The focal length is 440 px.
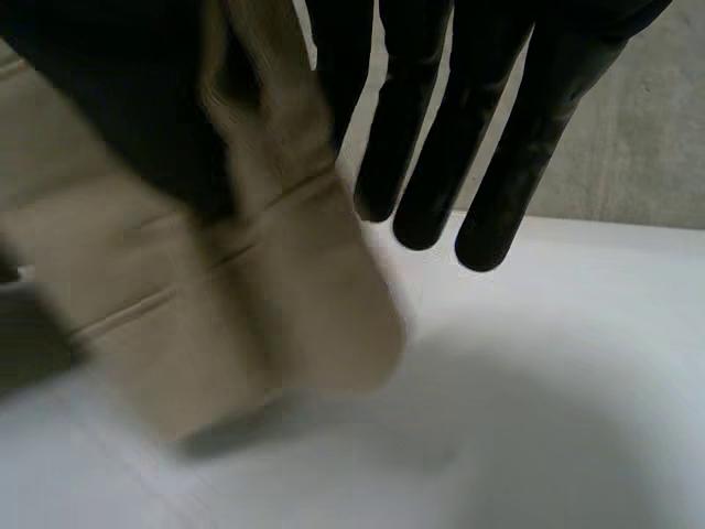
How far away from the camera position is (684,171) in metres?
0.458

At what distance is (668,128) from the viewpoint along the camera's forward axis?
1.506 ft

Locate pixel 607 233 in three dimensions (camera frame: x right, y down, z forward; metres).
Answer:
(0.260, -0.028, 0.433)

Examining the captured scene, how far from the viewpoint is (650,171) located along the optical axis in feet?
1.564

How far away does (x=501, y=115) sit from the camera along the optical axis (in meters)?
0.560

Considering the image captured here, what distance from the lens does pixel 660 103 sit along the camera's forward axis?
1.504 ft

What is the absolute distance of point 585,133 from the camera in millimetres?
509

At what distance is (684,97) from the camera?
0.445m

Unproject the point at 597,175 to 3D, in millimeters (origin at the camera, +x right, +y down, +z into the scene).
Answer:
(295, -101, 510)

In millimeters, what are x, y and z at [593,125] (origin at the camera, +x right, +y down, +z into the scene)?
(285, -158, 501)

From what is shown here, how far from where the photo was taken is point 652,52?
0.453 meters

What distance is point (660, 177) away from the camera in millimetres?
472
